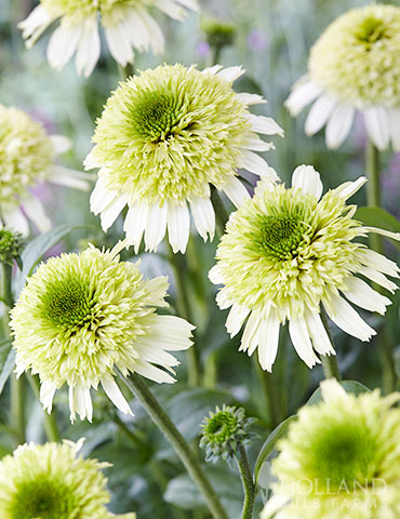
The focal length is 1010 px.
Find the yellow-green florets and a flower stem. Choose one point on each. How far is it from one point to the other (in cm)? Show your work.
Yellow-green florets: at (170, 134), depth ≈ 42.4 cm
Flower stem: at (378, 248), depth ≈ 53.9 cm
Difference in the image plane ≈ 11.7 cm
Depth difference = 53.9 − 42.4 = 11.5 cm
Total distance = √(difference in the image plane² + depth difference²) = √(11.7² + 11.5²) = 16.4 cm
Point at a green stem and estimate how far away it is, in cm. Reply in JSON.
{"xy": [185, 311], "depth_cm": 54.6}
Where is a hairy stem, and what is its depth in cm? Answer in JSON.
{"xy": [329, 358], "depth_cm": 39.5}
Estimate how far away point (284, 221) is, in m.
0.39
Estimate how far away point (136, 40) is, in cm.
51.4
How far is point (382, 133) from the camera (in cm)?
55.3
